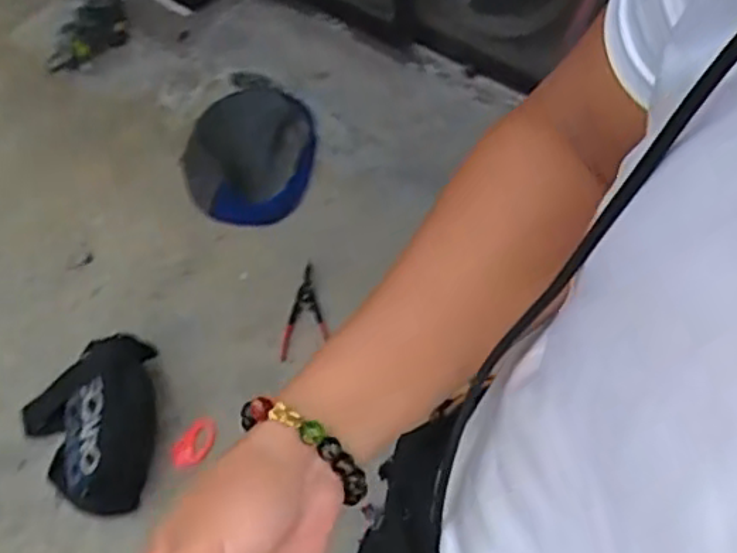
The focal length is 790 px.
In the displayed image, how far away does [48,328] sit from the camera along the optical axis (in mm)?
1612

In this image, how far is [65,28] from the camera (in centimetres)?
197.4

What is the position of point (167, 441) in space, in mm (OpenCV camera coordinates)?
(-382, 315, 1479)

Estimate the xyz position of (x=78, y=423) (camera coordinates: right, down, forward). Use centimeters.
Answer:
(-52.8, 26.8, 140.7)

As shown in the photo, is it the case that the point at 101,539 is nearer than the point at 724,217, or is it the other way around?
the point at 724,217

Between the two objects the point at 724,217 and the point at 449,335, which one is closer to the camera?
the point at 724,217

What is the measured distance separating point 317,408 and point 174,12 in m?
2.038

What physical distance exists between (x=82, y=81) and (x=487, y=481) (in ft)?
6.232

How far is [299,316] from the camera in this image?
65.28 inches

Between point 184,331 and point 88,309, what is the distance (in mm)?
242

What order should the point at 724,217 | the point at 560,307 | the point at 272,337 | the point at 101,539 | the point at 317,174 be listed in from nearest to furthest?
1. the point at 724,217
2. the point at 560,307
3. the point at 101,539
4. the point at 272,337
5. the point at 317,174

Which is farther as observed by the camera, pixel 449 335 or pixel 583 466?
pixel 449 335

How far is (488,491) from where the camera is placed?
38.7cm

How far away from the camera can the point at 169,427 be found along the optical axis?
1491 millimetres

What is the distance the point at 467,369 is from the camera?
421 mm

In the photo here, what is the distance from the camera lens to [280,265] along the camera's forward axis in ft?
5.666

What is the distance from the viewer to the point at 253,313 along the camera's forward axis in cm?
166.2

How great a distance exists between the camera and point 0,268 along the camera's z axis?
1.616 metres

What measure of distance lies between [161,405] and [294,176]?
25.98 inches

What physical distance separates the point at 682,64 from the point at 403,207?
1.545 meters

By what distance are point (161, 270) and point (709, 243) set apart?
5.100 ft

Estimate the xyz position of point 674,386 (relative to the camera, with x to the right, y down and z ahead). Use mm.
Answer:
(97, 35, 258)

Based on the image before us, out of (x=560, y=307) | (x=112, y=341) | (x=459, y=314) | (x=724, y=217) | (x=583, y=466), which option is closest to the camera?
(x=724, y=217)
